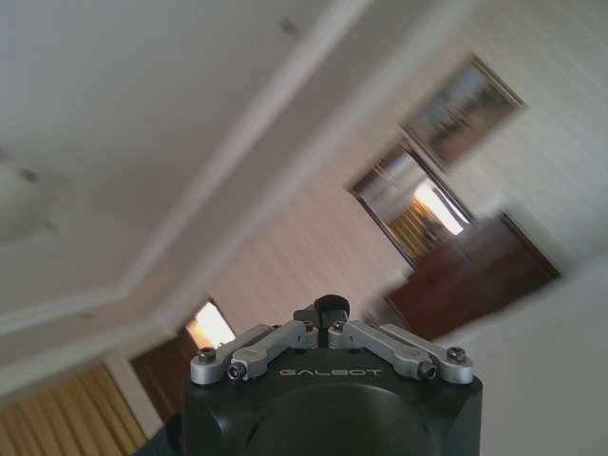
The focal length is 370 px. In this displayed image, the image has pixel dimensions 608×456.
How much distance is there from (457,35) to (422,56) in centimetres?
26.5

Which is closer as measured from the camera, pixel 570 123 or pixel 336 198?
pixel 570 123

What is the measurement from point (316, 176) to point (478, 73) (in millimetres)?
1468

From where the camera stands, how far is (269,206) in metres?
3.498

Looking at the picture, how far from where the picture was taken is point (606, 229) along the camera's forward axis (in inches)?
93.66

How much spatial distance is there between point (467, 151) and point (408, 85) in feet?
2.257

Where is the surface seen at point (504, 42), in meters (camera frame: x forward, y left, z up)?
(2.525, -1.409, 1.286)

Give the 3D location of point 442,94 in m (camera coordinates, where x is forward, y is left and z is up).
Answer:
(2.711, -1.047, 0.992)

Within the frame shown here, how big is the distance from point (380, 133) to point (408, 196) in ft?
1.839

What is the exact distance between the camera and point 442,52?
2.704 meters

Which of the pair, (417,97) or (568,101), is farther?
(417,97)

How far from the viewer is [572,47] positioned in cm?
234.4

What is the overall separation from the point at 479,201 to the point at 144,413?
4.220 meters

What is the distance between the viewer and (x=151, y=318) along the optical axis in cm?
451.8

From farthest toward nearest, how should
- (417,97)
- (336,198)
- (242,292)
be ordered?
1. (242,292)
2. (336,198)
3. (417,97)

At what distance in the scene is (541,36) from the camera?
242.8 centimetres

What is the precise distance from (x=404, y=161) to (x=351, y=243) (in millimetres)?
812

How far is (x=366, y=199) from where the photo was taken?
3078 millimetres

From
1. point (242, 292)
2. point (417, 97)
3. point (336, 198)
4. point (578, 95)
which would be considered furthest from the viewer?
point (242, 292)

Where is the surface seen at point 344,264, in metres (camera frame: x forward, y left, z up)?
(3.275, -0.395, -0.306)

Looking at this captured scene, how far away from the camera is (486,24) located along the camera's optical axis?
8.448 feet

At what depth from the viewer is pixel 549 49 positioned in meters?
2.416

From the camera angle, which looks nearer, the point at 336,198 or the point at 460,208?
the point at 460,208
